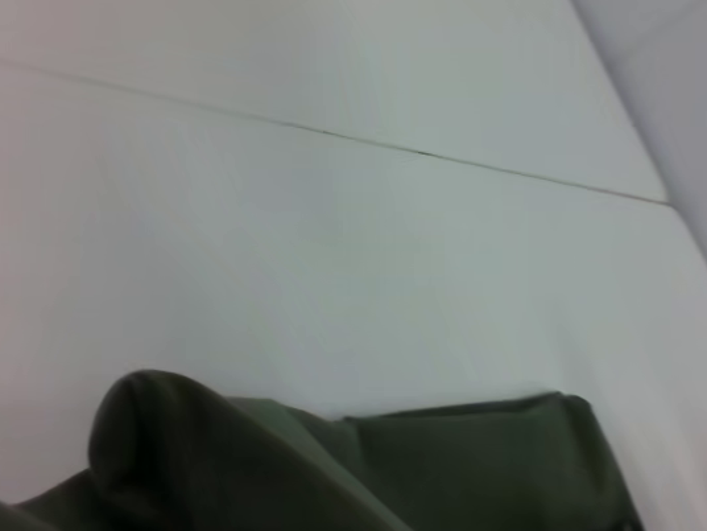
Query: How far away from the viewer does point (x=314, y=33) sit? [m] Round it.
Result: 0.63
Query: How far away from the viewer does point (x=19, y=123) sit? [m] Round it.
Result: 0.40
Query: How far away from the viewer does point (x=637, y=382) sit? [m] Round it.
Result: 0.71
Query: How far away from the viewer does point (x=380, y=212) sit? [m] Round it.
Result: 0.57
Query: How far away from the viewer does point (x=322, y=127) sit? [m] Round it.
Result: 0.57
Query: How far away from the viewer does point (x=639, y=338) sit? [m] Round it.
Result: 0.75
